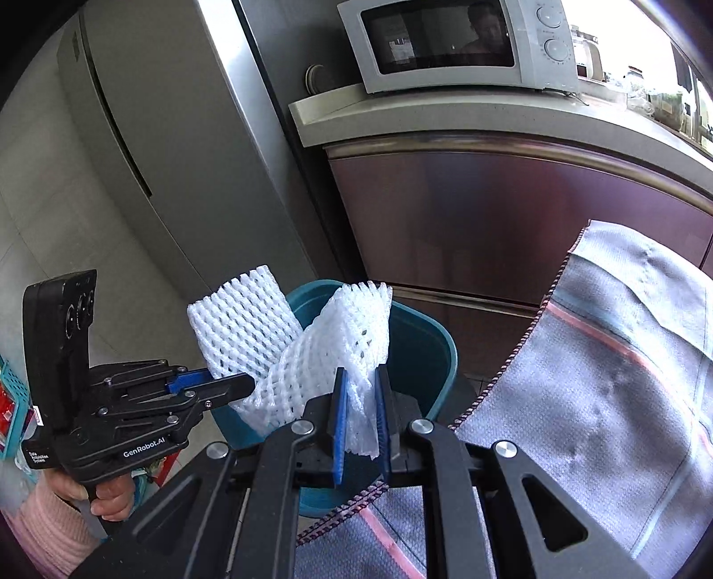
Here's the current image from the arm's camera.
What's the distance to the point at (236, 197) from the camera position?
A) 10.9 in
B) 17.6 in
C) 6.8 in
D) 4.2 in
B
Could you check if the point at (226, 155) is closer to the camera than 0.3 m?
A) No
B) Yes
A
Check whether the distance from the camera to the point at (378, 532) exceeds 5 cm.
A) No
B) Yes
B
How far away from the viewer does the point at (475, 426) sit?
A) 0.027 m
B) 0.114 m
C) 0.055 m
B
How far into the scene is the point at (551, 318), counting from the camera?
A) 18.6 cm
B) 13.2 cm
B
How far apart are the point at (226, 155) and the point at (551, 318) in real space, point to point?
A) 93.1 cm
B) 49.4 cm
B
